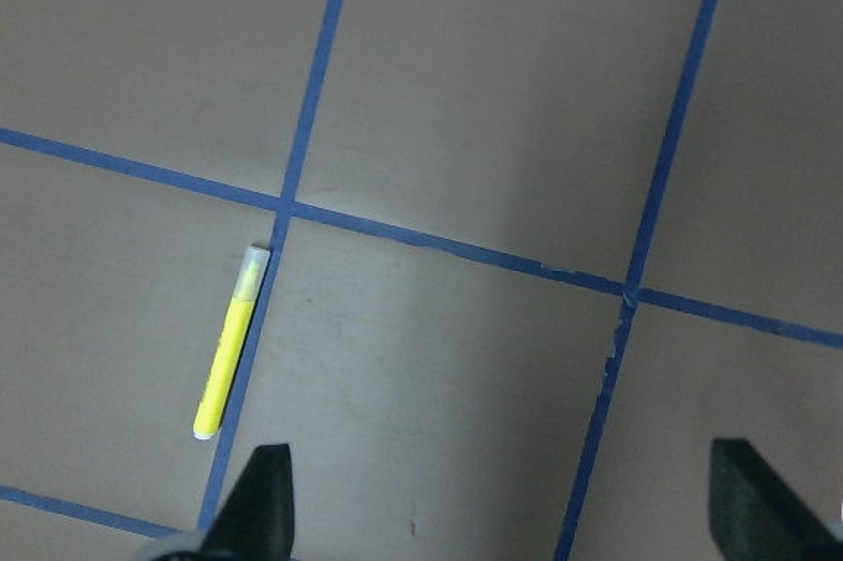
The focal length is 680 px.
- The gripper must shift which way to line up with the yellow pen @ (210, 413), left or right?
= left
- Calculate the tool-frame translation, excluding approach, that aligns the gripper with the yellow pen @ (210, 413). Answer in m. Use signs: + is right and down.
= -0.166, 0.105
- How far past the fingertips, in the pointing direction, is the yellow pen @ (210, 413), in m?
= 0.275
